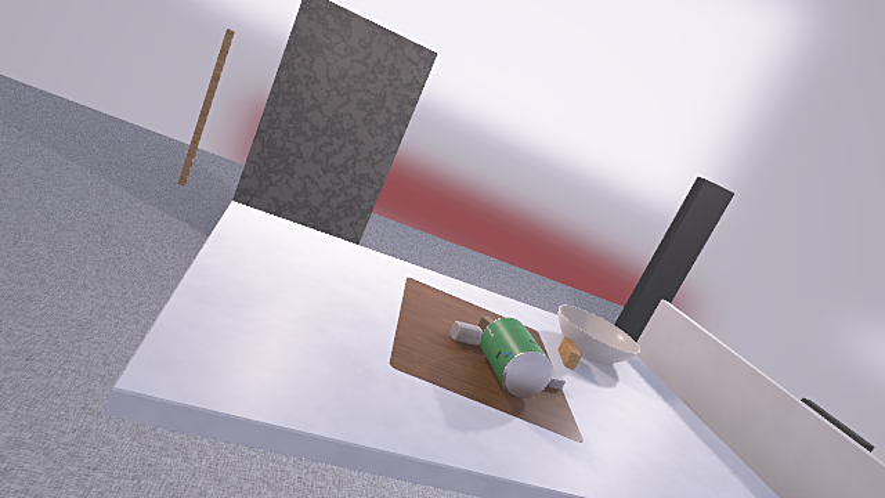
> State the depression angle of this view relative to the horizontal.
about 14°
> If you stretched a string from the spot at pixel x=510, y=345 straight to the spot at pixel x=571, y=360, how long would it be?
about 23.7 centimetres
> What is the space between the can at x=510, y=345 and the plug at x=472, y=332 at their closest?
about 1.6 centimetres
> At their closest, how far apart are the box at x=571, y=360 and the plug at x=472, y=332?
about 16.8 centimetres
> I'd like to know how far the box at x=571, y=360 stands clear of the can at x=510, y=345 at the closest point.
about 13.6 centimetres
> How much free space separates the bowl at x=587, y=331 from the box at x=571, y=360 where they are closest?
about 1.3 centimetres
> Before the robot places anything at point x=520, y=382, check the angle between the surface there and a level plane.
about 90°
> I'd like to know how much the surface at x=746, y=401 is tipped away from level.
about 90°
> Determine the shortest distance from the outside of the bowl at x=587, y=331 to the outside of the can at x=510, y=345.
about 20.4 centimetres
